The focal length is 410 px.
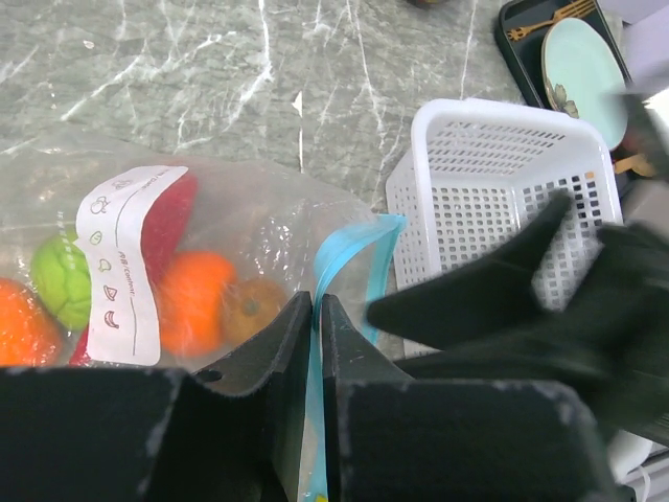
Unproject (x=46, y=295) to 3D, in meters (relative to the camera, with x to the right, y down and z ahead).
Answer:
(-0.174, 0.025, 0.246)

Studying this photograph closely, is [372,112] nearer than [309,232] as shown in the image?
No

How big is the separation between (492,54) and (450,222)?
251 millimetres

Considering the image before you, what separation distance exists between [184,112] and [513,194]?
388mm

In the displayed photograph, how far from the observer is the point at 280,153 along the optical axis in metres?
0.38

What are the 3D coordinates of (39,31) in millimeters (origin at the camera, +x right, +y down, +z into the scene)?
(-222, -167, 305)

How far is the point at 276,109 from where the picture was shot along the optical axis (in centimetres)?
38.5

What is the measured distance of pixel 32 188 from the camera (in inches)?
11.43

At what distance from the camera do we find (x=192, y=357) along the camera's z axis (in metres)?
0.27

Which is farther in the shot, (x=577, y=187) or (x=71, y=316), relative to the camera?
(x=577, y=187)

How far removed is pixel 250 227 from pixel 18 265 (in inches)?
6.63

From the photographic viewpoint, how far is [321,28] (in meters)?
0.42

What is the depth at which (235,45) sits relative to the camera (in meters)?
0.37

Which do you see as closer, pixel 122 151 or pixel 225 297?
pixel 225 297

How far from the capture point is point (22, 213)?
0.937 feet

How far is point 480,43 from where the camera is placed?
0.52 meters

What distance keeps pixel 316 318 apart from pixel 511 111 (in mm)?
341

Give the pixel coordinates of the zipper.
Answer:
(355,235)
